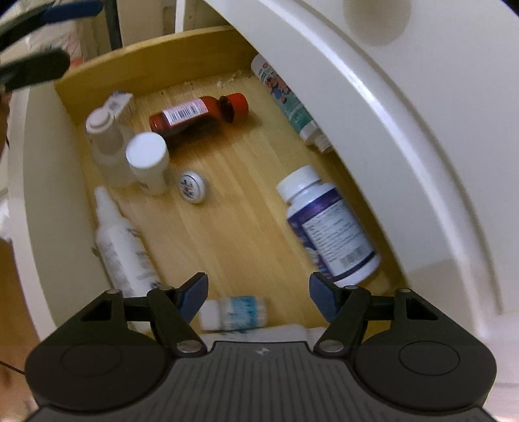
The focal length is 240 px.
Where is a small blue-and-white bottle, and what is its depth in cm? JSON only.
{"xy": [234, 313], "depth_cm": 18.2}
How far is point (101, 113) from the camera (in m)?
0.14
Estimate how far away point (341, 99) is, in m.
0.11
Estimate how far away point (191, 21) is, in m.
0.20
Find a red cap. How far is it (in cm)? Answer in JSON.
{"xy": [237, 107], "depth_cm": 22.8}
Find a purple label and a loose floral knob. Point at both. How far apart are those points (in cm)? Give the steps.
Purple label: pixel (331, 227), depth ~ 19.1 cm
Loose floral knob: pixel (192, 188), depth ~ 20.3 cm
Gap in the image plane ~ 12.2 cm
Depth gap = 20.3 - 19.1 = 1.2 cm
Total distance = sqrt(gap in the image plane**2 + depth gap**2) = sqrt(12.2**2 + 1.2**2) = 12.3 cm
